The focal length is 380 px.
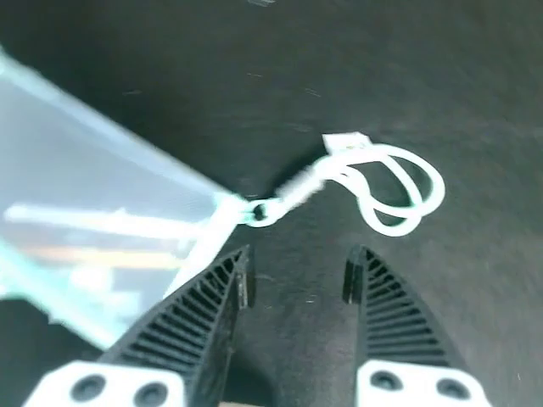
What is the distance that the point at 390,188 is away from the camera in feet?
0.937

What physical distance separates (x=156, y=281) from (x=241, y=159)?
0.108 metres

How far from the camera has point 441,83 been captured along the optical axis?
0.289 metres

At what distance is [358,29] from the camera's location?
29.4 centimetres

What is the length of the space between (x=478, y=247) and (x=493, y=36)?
0.158 metres

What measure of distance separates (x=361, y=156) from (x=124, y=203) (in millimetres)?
176

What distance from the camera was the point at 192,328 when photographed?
0.095m

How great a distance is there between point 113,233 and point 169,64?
13.0 cm

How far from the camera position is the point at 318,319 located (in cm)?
28.1

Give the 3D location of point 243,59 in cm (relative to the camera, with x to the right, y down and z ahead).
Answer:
(-1.8, -10.2, 28.7)

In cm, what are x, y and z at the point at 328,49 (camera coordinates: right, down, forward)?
(4.6, -11.2, 29.1)

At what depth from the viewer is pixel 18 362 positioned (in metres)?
0.281

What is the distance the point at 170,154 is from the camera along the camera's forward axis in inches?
11.18

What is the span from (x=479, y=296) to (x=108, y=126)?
29.8 centimetres

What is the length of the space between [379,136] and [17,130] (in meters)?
0.268

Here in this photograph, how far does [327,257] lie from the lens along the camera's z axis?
283 millimetres

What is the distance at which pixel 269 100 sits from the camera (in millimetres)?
286

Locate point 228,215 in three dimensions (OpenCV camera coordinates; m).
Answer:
(-0.028, 0.013, 0.281)
